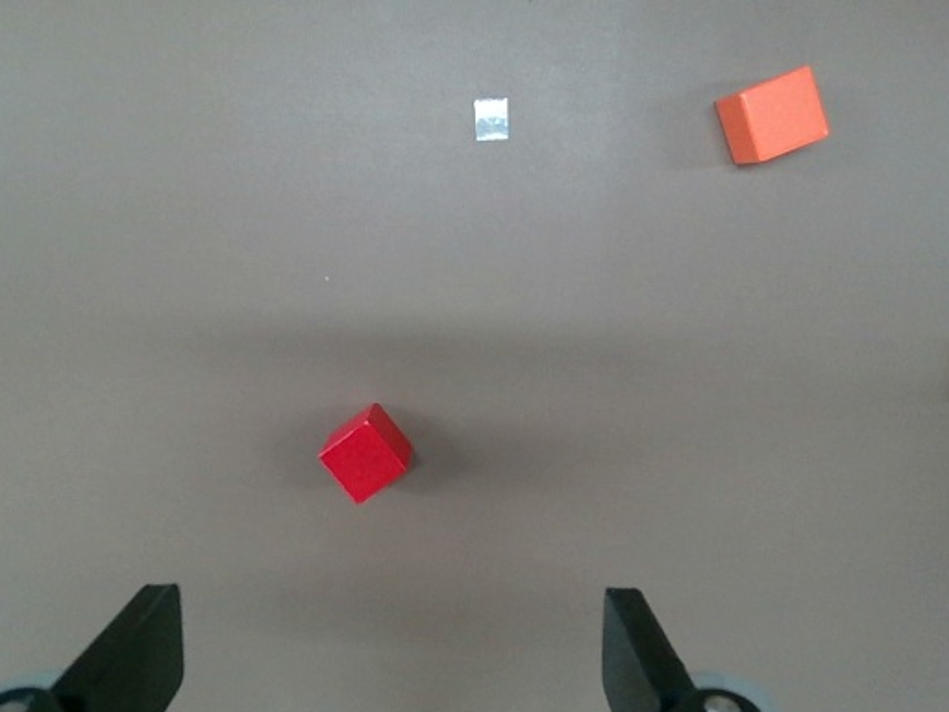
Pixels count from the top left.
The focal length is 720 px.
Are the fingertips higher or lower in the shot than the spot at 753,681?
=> higher
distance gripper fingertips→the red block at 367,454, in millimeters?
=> approximately 364 mm
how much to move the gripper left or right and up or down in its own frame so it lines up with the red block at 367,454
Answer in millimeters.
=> left: 44 mm; down: 57 mm
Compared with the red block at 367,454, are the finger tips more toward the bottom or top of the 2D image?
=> bottom
